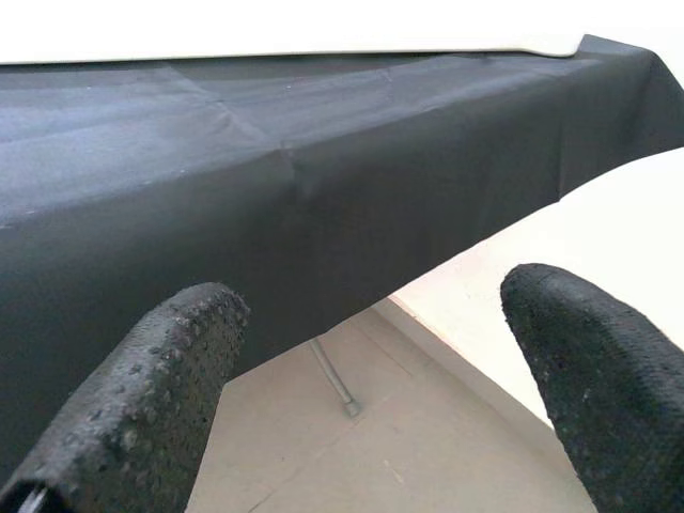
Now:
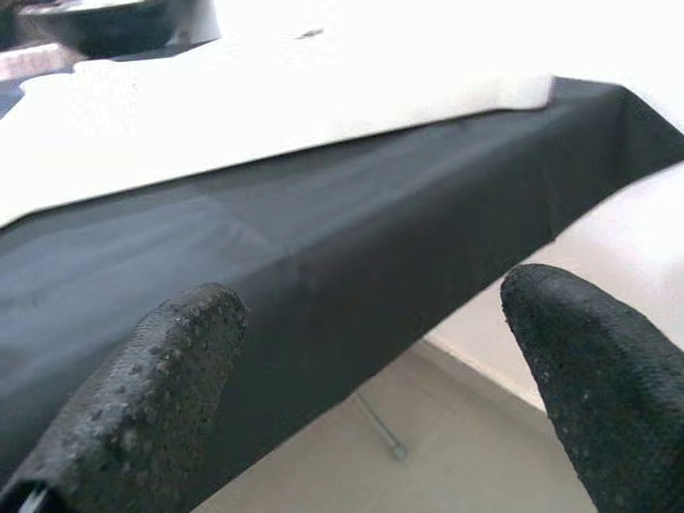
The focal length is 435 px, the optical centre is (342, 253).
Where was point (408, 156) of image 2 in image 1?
[425, 77]
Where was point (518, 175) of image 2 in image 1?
[539, 118]
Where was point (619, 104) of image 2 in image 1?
[647, 67]
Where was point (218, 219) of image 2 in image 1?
[202, 104]
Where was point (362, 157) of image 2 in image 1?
[373, 70]
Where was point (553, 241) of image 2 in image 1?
[559, 200]
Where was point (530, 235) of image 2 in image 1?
[537, 188]
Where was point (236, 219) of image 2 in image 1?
[224, 107]
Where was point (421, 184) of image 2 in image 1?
[439, 104]
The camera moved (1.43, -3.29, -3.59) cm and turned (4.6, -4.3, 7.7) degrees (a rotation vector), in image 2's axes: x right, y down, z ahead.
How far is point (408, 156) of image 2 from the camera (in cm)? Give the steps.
Same point in image 1: (425, 77)
Lens distortion: small
Without the rotation = (425, 77) rotated by (-4.6, 4.3, -7.7) degrees = (434, 103)
Disparity in y = 103 − 156 = -53 px
Pixels from centre = 103 − 253 = -150 px
Depth = (focal length × move down − pixels from centre × move ahead) ÷ disparity = (435 × (-3.29) − (-150) × (-3.59)) ÷ (-53) = (-1431.15 − 538.5) ÷ (-53) = -1969.65 ÷ (-53) = 37.2 cm
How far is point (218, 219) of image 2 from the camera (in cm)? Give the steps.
Same point in image 1: (202, 104)
Lens distortion: small
Without the rotation = (202, 104) rotated by (-4.6, 4.3, -7.7) degrees = (224, 162)
Disparity in y = 162 − 219 = -57 px
Pixels from centre = 162 − 253 = -91 px
Depth = (focal length × move down − pixels from centre × move ahead) ÷ disparity = (435 × (-3.29) − (-91) × (-3.59)) ÷ (-57) = (-1431.15 − 326.69) ÷ (-57) = -1757.84 ÷ (-57) = 30.8 cm
